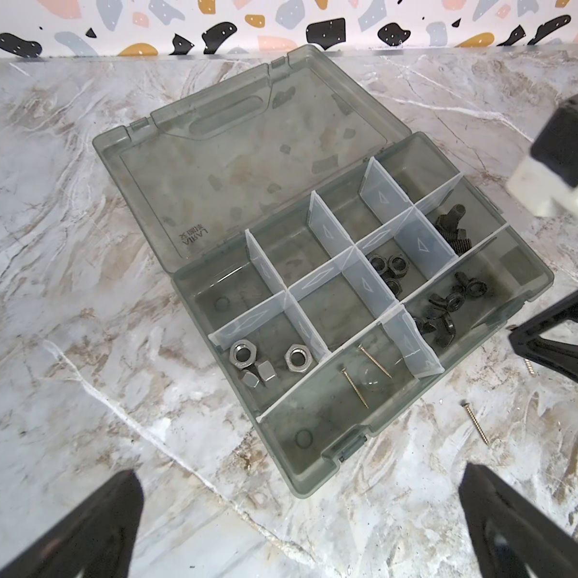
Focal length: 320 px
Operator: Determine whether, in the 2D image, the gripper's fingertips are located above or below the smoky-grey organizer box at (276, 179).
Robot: below
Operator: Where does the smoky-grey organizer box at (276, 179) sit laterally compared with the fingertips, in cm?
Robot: 2.7cm left
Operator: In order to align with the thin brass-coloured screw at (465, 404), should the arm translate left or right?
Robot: right
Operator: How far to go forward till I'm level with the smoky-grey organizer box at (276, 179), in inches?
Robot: 13.1in
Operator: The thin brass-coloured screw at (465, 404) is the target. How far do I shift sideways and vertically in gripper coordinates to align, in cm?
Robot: 15.7cm right / 13.0cm down
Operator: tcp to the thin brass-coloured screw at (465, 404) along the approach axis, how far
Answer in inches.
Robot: 6.8in
